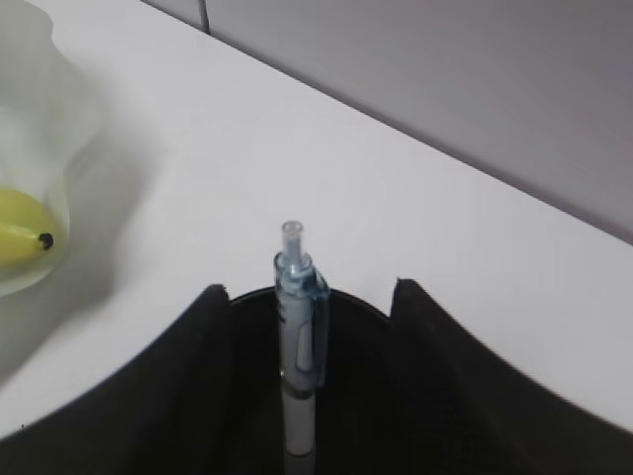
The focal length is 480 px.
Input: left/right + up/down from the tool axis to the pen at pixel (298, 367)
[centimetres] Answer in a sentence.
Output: The offset is 0.5 cm to the left and 2.4 cm down.
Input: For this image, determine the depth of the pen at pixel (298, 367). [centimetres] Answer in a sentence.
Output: The depth is 14.1 cm.
